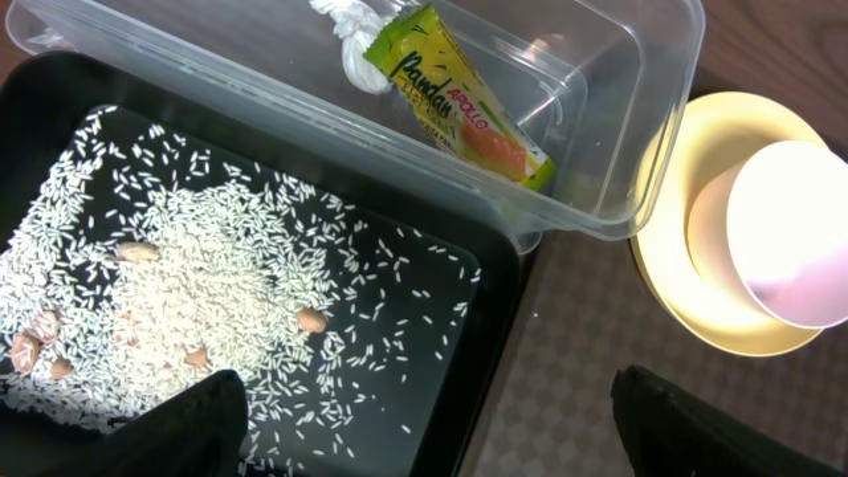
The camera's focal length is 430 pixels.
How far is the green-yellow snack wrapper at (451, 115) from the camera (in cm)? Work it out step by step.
Real size ≈ 4.4 cm
Edge pixels: (429, 133), (488, 87)
Apparent size = √((488 - 429)² + (133 - 87)²) = 75 px
Distance from the camera = focal length × real size / apparent size = 430 × 4.4 / 75 = 25.2 cm
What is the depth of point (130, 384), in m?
0.23
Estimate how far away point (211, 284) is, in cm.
24.4
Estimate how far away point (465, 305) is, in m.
0.27
